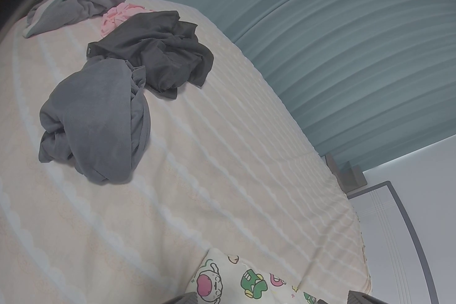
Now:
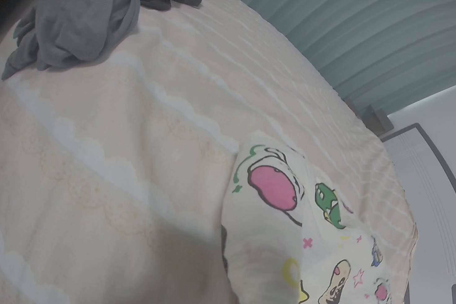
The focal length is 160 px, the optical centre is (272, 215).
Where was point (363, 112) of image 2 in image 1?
[341, 167]
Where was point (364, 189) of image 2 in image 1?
[315, 253]
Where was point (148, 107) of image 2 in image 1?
[163, 227]
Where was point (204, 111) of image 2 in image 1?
[193, 225]
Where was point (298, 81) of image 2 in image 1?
[273, 161]
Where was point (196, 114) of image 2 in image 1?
[188, 229]
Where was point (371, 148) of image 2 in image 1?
[336, 210]
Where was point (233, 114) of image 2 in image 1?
[211, 222]
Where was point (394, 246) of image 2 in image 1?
[342, 298]
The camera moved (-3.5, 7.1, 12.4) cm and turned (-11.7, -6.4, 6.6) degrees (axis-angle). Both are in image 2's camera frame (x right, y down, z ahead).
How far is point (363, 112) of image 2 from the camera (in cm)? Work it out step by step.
Match in image 1: (341, 167)
Lens distortion: too large to triangulate
Depth ≈ 127.9 cm
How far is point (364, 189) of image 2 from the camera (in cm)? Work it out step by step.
Match in image 1: (315, 253)
Lens distortion: too large to triangulate
Depth ≈ 39.4 cm
